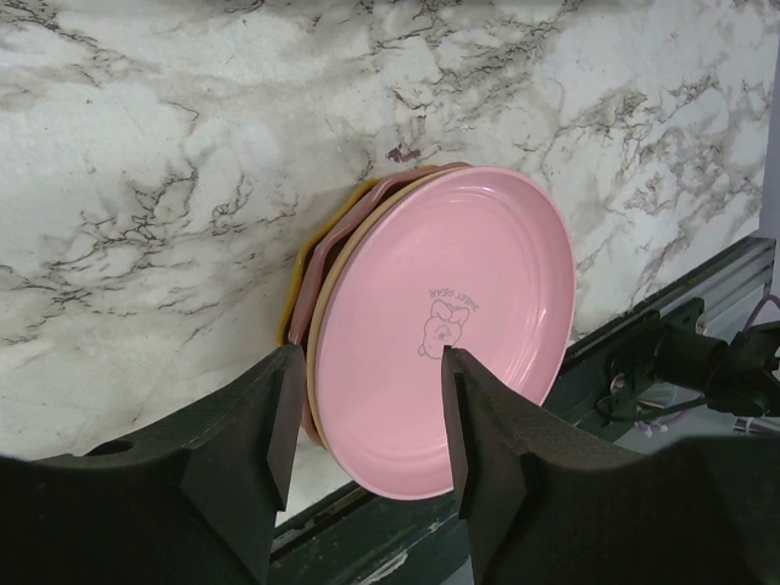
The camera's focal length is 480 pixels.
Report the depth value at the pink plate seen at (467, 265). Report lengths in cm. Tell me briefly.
Approximately 29.0cm.
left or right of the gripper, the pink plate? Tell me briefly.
From what I can see, right.
